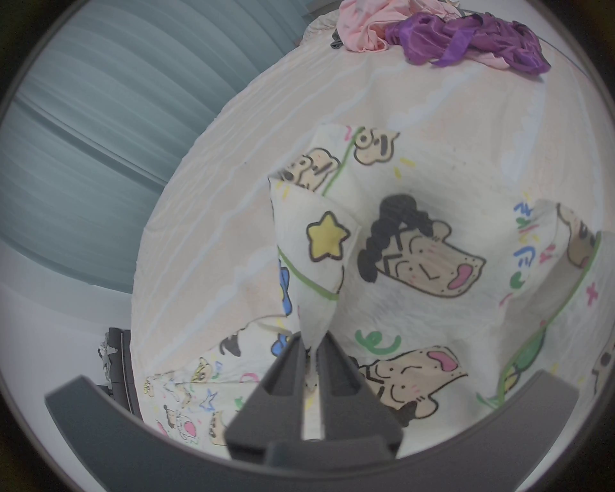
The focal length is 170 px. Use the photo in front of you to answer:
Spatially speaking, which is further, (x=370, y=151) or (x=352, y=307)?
(x=370, y=151)

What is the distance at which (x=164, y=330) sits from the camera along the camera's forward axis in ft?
0.666

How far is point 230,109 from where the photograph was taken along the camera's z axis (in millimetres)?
479

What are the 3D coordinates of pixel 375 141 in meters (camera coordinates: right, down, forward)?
(0.045, -0.070, 0.094)

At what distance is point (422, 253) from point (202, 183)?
1.179 ft

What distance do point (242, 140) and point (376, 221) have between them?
0.275m

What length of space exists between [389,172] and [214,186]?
25.3 centimetres

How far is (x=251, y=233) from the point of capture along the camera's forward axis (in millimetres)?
140

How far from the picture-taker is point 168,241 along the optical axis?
30.3cm

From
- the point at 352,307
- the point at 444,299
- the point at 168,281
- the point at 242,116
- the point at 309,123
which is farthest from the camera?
the point at 242,116

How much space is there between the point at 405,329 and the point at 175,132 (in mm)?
1372

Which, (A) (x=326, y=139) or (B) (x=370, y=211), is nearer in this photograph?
(B) (x=370, y=211)

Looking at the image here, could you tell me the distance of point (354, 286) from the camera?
0.249ft

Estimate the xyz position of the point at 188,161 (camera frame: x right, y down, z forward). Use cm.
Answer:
(-47.1, -33.5, 52.4)

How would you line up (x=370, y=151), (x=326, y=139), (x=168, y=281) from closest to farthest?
(x=370, y=151) → (x=326, y=139) → (x=168, y=281)

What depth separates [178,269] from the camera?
22.1 centimetres

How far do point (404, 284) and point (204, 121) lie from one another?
1322 millimetres

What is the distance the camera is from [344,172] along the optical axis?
0.102 m

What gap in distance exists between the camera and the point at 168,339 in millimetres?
185

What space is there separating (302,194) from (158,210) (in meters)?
0.877

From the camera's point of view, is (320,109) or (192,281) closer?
(320,109)

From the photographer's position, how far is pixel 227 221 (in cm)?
17.3

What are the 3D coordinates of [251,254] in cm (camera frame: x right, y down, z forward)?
(-4.5, 0.7, 13.2)
